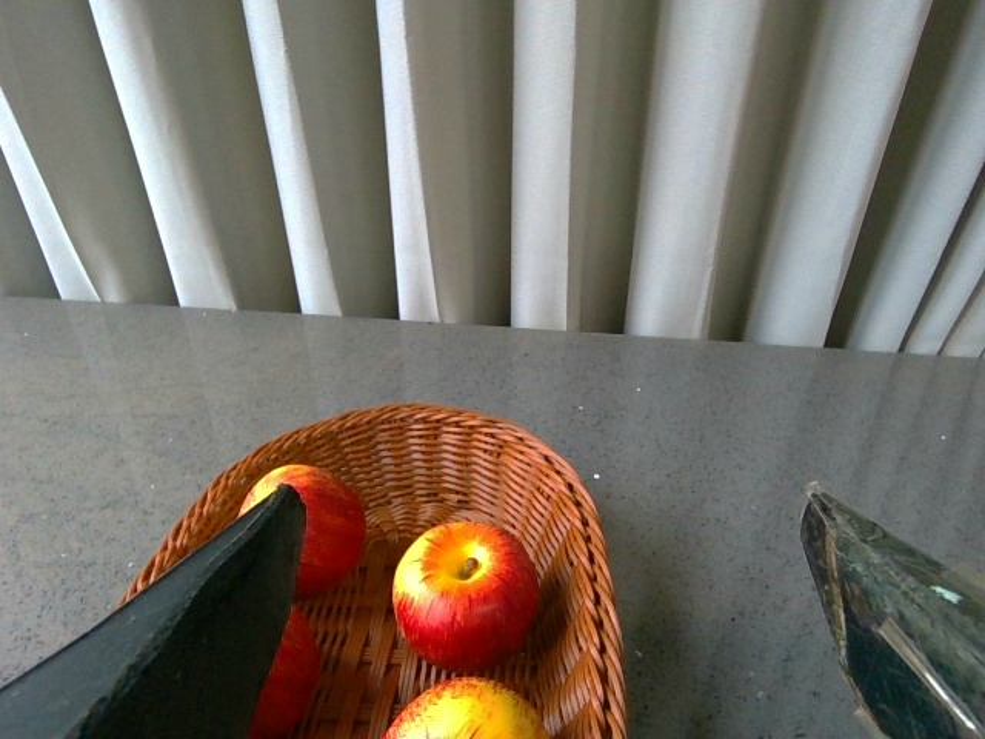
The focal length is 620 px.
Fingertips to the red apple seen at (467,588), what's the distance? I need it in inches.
Approx. 7.9in.

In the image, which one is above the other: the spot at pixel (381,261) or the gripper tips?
The spot at pixel (381,261).

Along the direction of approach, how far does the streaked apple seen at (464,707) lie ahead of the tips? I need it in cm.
Approx. 5.9cm.

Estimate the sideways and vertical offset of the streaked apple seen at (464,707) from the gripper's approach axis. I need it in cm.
Left: 1.9cm; down: 15.1cm.

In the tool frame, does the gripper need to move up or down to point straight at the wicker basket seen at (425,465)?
Down.

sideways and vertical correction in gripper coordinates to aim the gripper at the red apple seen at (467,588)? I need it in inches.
Left: 0.8in; down: 6.2in.

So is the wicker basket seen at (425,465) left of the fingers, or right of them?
Left.

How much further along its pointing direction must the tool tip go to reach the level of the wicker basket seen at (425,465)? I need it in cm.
Approx. 26.7cm.

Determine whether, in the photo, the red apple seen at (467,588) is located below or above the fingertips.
Below.

